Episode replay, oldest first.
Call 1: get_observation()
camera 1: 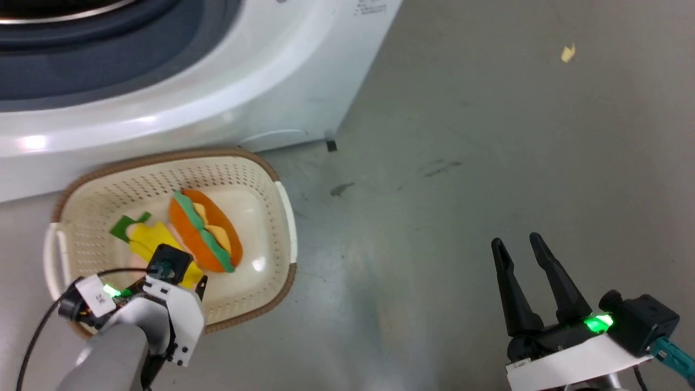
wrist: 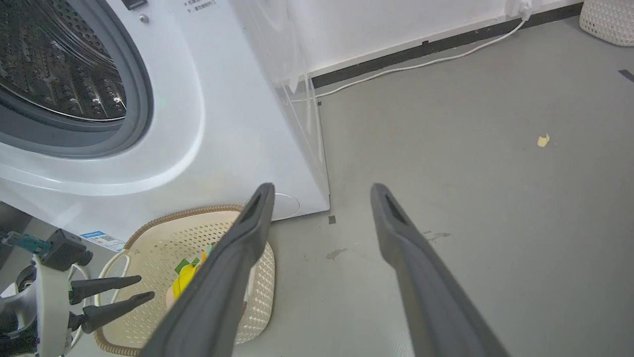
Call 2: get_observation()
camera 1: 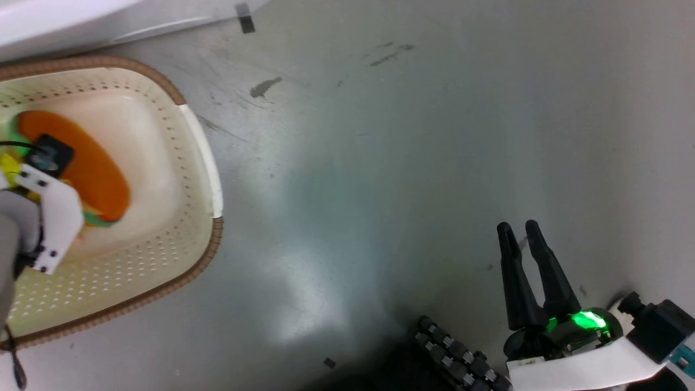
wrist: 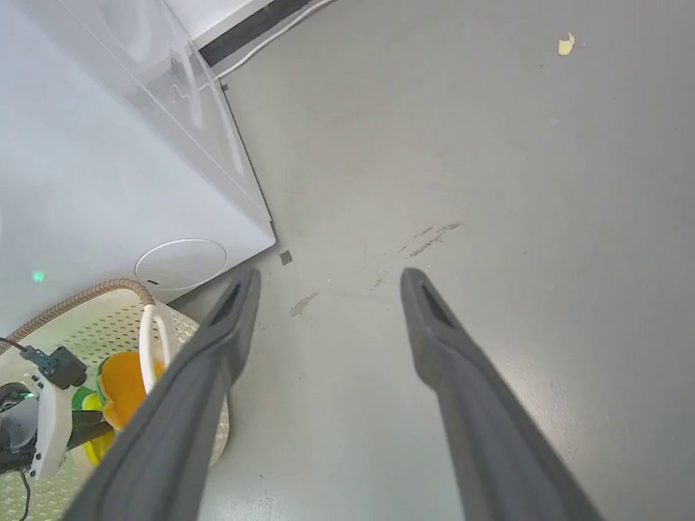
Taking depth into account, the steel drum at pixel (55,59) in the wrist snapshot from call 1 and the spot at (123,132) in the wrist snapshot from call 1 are 33.7 cm apart.
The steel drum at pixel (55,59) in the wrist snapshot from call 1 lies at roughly 48.2 cm from the camera.
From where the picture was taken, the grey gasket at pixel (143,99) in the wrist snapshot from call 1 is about 32.3 cm away.
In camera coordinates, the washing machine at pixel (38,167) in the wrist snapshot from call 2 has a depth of 26.4 cm.
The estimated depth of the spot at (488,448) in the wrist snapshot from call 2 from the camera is 6.4 cm.
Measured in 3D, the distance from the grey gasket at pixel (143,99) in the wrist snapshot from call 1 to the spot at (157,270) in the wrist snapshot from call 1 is 39.6 cm.
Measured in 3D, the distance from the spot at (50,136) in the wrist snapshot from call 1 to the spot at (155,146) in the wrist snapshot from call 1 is 18.9 cm.
